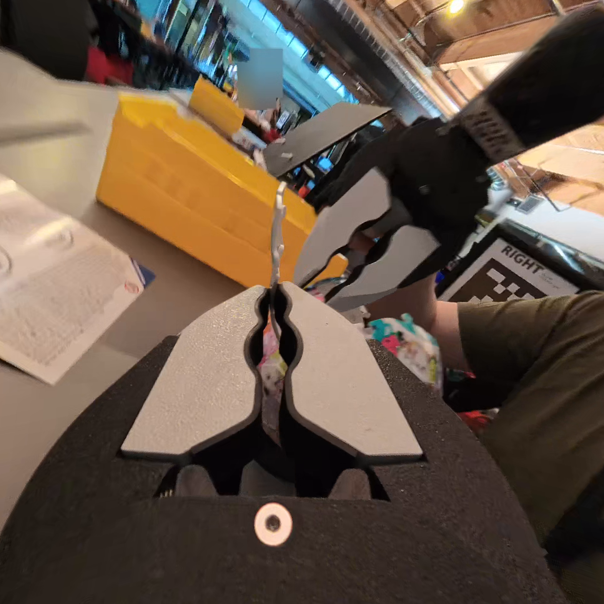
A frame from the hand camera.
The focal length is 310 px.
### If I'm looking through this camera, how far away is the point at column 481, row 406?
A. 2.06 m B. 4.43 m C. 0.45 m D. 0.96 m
D.

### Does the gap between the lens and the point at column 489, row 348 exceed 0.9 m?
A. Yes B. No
B.

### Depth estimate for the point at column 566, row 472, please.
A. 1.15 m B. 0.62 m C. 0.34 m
C.

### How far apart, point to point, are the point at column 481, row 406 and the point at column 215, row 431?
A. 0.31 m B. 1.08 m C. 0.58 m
B.

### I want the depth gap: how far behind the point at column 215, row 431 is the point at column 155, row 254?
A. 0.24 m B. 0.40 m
A.

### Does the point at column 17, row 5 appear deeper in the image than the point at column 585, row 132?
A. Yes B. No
B.

